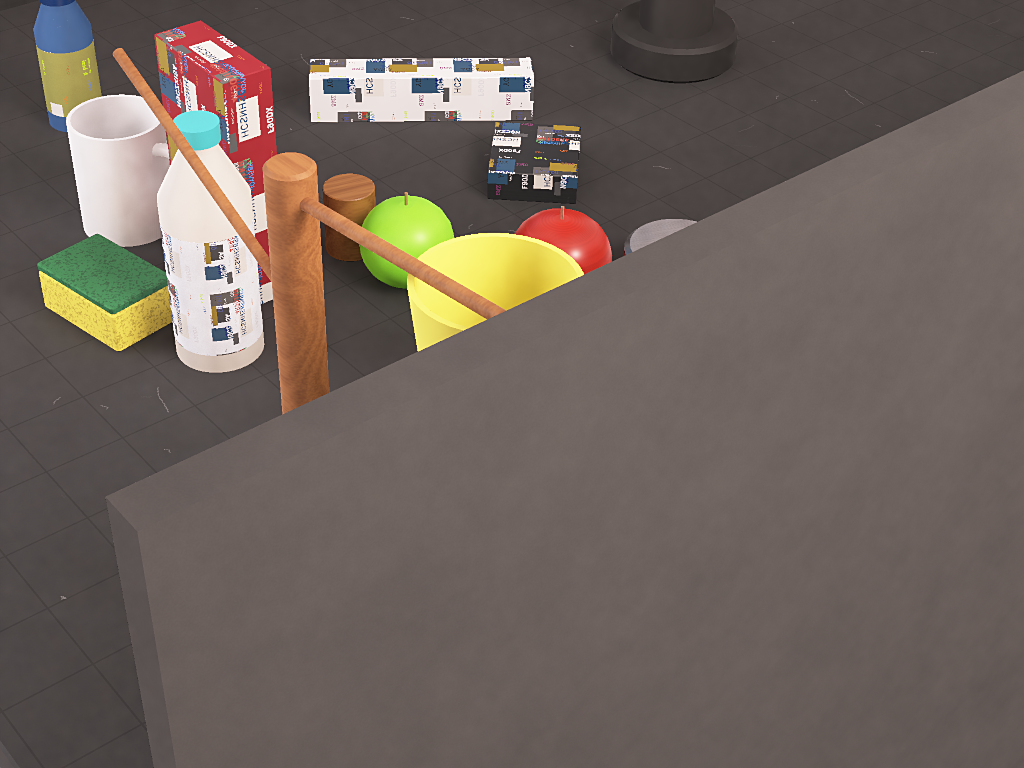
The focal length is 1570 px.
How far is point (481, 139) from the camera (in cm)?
138.7
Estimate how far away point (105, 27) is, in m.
1.539
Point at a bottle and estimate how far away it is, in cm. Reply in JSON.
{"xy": [209, 256], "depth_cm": 105.5}
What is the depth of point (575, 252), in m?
1.139
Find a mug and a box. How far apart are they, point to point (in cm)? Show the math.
Mug: pixel (118, 167), depth ≈ 119.4 cm
Box: pixel (421, 89), depth ≈ 138.9 cm
Gap in the image plane ≈ 23.9 cm
Depth gap = 138.9 − 119.4 = 19.5 cm
Total distance = √(gap in the image plane² + depth gap²) = √(23.9² + 19.5²) = 30.8 cm
